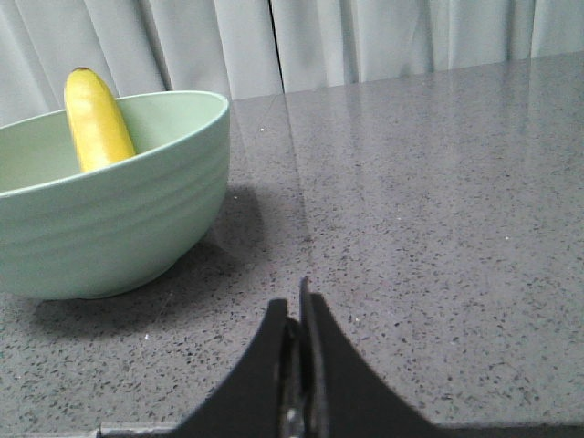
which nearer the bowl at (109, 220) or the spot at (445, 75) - The bowl at (109, 220).
